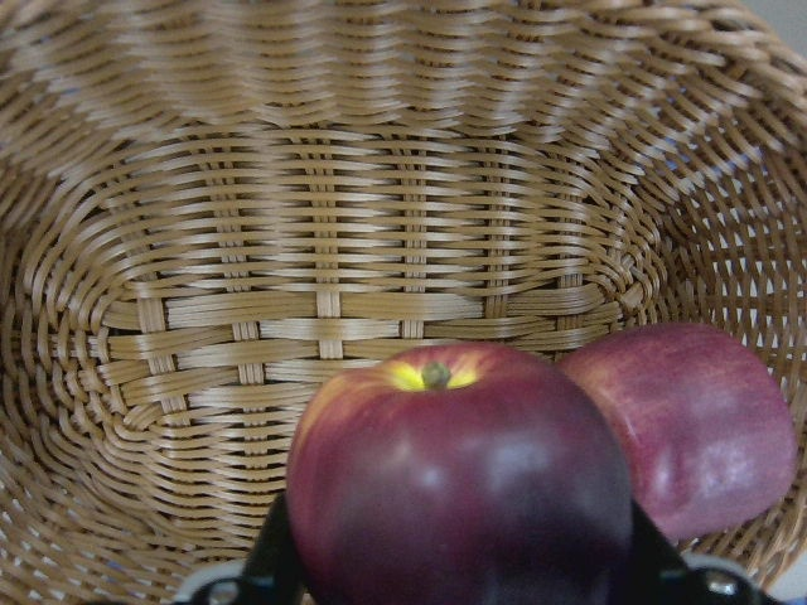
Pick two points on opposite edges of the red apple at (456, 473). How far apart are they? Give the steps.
Physical size ≈ 7.8 cm
Opposite edges: (288, 473), (627, 473)
Size in pixels = 627 − 288 = 339 px
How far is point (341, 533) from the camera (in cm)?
11.8
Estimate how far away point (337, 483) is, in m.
0.121
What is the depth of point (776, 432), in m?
0.195
